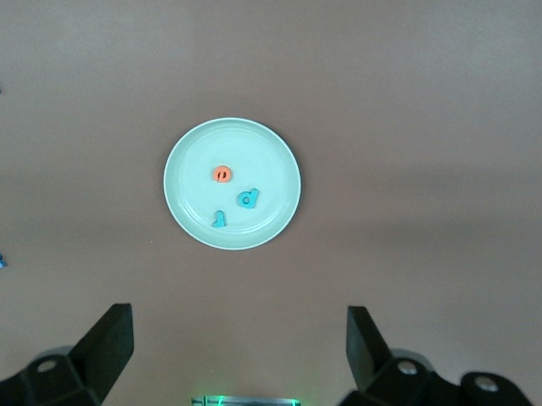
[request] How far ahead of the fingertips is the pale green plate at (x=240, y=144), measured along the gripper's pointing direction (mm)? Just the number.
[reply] 380
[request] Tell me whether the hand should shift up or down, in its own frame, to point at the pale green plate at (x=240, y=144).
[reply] up
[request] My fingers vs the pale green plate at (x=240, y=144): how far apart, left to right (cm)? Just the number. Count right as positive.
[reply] -2.4
